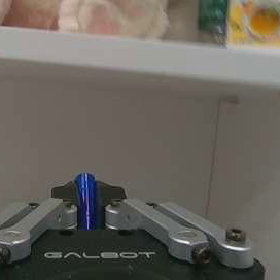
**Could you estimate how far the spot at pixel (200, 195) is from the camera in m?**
~0.471 metres.

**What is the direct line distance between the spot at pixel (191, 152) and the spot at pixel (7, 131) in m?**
~0.206 metres.

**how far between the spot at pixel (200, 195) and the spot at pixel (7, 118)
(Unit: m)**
~0.231 metres.

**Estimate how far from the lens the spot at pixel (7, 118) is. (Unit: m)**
~0.440 metres.

